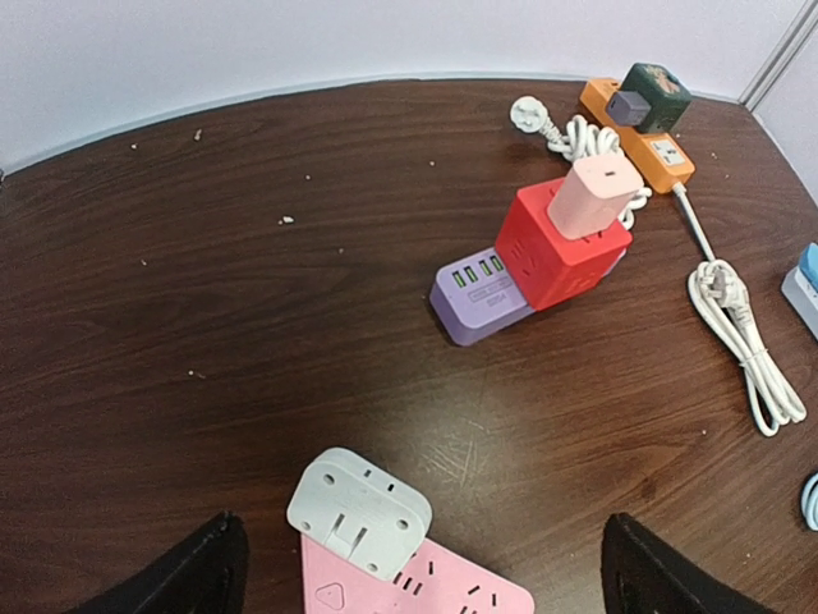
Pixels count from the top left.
To crop this photo so the white adapter located at 367,517 is cut out but the red cube adapter located at 552,269 stays in, which side should be trimmed: right or left?
left

Is the sign of range_to(the white adapter located at 367,517) minus range_to(the purple power strip) negative or positive?
negative

If the gripper always grabs whichever remaining object is closest to the camera, would it grab the white adapter located at 367,517 later than the purple power strip?
no

If a push sent the white adapter located at 367,517 sliding away from the red cube adapter located at 552,269, which direction would it head from the camera's viewpoint, left or right?
left

